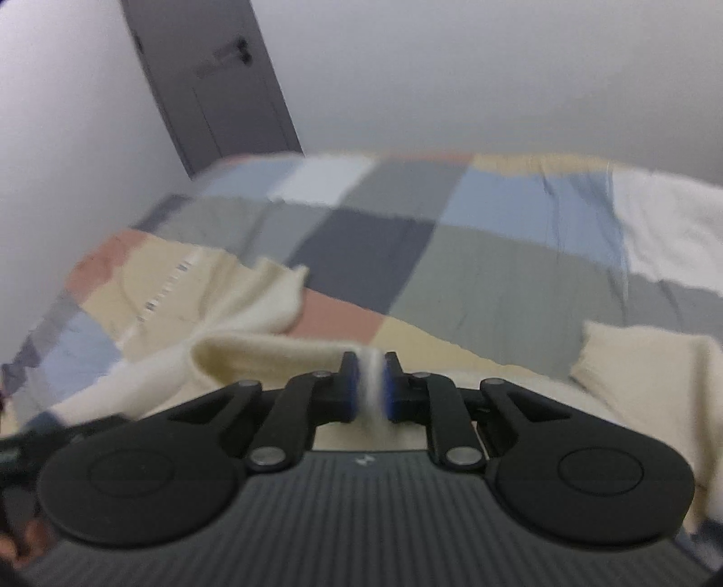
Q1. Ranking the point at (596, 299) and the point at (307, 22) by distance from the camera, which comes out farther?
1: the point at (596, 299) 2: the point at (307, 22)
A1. 2

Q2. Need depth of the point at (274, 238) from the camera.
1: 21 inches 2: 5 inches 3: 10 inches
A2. 1

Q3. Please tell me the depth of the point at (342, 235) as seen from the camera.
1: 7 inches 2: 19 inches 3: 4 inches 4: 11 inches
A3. 2

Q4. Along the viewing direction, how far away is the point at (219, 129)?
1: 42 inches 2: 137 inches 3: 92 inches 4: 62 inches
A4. 4

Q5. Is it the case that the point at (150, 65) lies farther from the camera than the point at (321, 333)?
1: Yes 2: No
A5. 1

